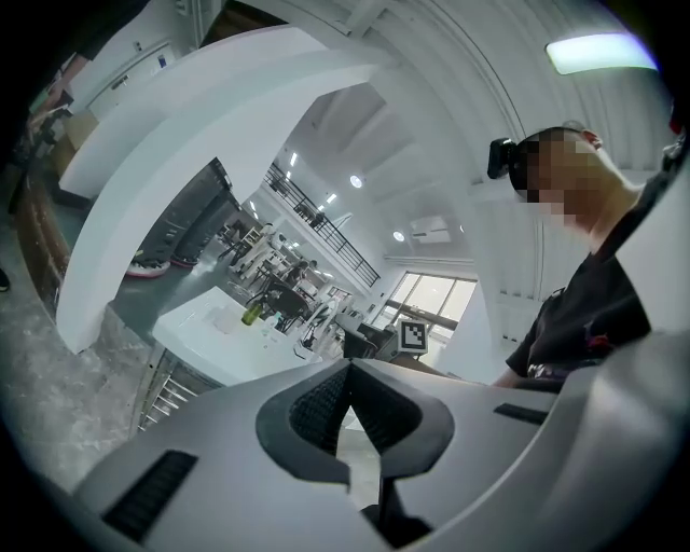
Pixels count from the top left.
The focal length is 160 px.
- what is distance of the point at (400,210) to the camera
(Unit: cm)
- 574.7cm
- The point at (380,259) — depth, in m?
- 7.434m
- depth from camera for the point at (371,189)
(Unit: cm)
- 576.4cm
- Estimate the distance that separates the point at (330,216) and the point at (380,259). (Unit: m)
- 2.954m
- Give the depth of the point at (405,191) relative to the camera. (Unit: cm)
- 505.2cm
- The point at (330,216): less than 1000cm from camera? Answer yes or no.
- Yes
